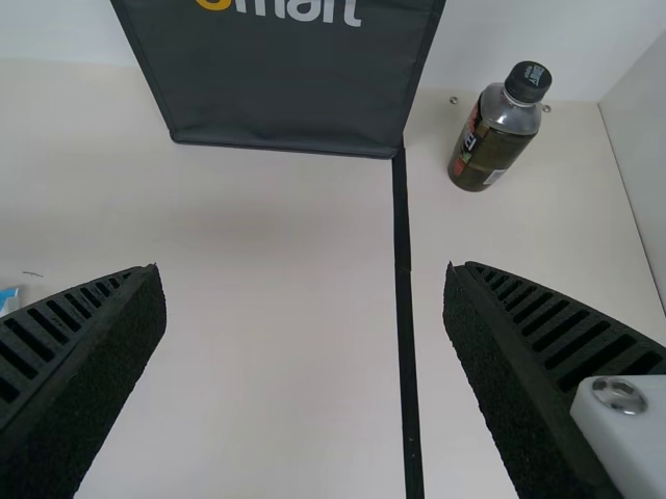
Query: If you rescaled a life-size picture of the black cap at (x=528, y=82) to the real size of the bottle at (x=503, y=124), would it get smaller?
Result: No
Query: From the camera's view, does putting your hand on the left side of the black strip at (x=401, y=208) and pushing move the black strip toward the black cap at (x=528, y=82)?
Result: Yes
Query: If the items were numbered upward starting from the bottom of the picture, which of the bottle at (x=503, y=124) or the black strip gets the larger number?
Result: The bottle
Query: If the robot visits the black strip first and then the black cap at (x=528, y=82), which way does it travel between them, right or left?
Result: Right
Query: If y increases upward from the bottom of the image, is the y of the black strip minus the y of the bottle at (x=503, y=124) negative or positive?
Result: Negative
Query: Should a centred tool travel away from or towards the right side of the frame to grab the bottle at (x=503, y=124)?
Result: Towards
